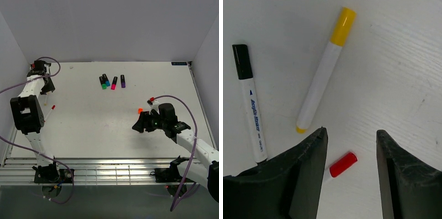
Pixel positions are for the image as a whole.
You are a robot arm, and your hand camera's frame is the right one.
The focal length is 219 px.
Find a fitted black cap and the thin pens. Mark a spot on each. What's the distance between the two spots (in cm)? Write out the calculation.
Fitted black cap: pixel (241, 62), depth ≈ 19.3 cm
Thin pens: pixel (316, 85), depth ≈ 20.6 cm
Difference across the image ≈ 6.8 cm
Depth difference = 20.6 - 19.3 = 1.3 cm
Total distance = sqrt(difference across the image^2 + depth difference^2) = sqrt(6.8^2 + 1.3^2) = 6.9 cm
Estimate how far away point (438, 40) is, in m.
0.193
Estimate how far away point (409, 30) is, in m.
0.191
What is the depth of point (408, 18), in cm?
18.7
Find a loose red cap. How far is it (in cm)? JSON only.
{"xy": [342, 164], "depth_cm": 22.9}
